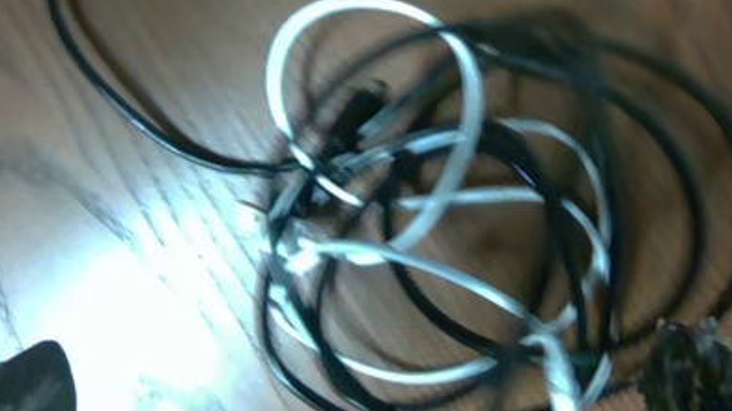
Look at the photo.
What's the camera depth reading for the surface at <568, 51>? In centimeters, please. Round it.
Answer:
21
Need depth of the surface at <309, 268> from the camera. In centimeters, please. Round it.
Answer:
22
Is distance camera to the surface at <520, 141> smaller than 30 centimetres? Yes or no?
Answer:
Yes.
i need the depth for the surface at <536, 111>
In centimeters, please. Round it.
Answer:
21
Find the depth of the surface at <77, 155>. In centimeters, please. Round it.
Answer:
22
